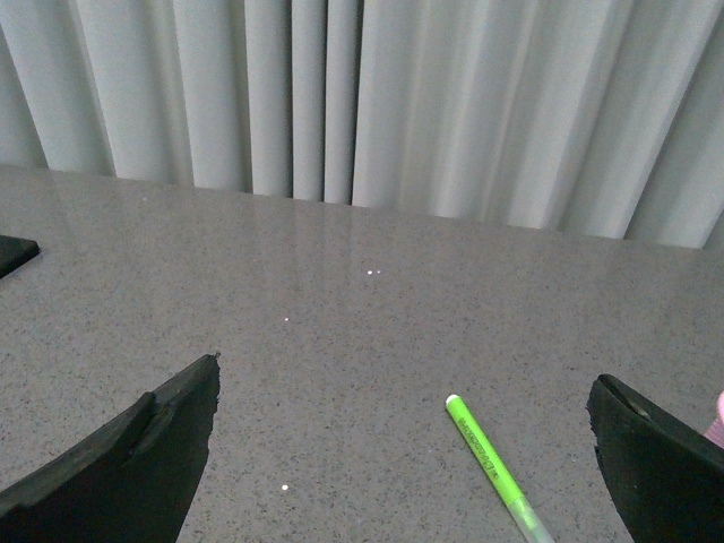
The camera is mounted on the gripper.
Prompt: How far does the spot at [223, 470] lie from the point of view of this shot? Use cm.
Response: 33.0

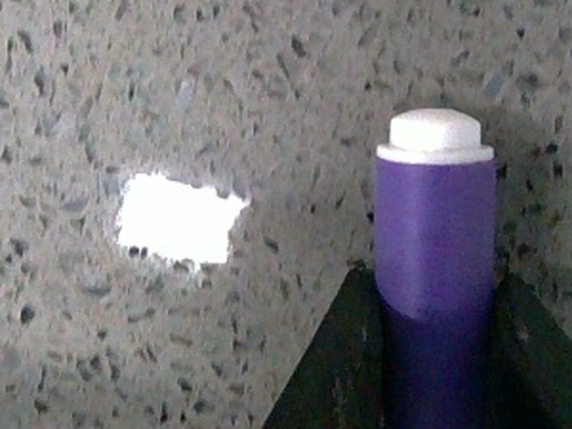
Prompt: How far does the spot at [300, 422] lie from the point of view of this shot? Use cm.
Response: 7.3

